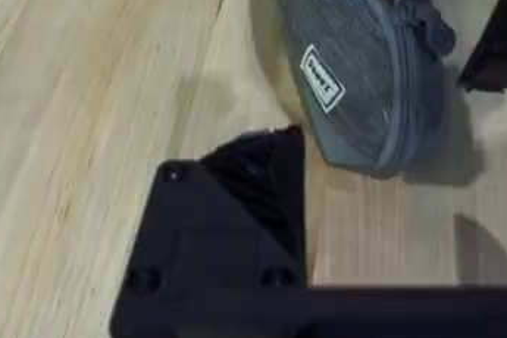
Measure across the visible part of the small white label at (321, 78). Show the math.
Real span ≈ 3.7 cm
Endpoints: (305, 51), (336, 103)
Span in the image = sqrt((336 - 305)^2 + (103 - 51)^2) = 61 px
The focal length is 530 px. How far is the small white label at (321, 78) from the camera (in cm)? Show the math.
Depth = focal length * real span / span in the image = 530 * 3.7 / 61 = 32.1 cm
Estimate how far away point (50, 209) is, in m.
0.310
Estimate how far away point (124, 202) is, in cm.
31.3
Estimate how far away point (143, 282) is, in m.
0.103
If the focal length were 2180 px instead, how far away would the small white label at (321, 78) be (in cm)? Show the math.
Depth = focal length * real span / span in the image = 2180 * 3.7 / 61 = 132.2 cm
